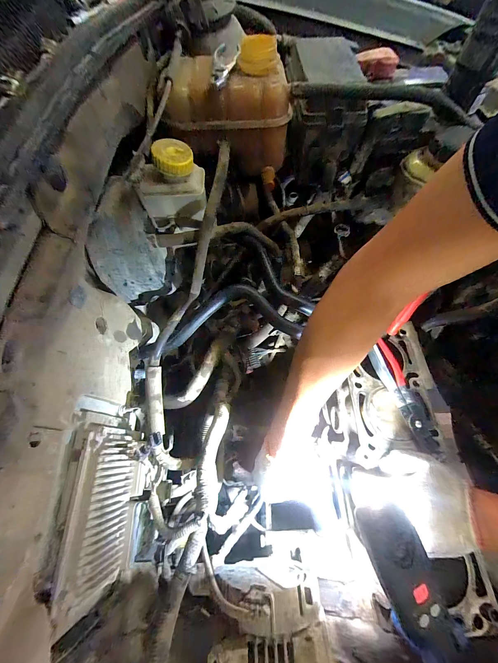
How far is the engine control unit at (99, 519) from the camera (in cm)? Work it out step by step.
Edges: (103, 425), (61, 636)
Real size: about 26.4 cm
Size in the image = sqrt((103 - 61)^2 + (636 - 425)^2) = 215 px
Focal length: about 260 px
Distance = focal length * real size / size in the image = 260 * 26.4 / 215 = 31.9 cm
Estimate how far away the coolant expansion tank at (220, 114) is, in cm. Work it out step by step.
Edges: (247, 35), (247, 176)
Real size: about 22.8 cm
Size in the image = 176 - 35 = 141 px
Distance = focal length * real size / size in the image = 260 * 22.8 / 141 = 42.0 cm
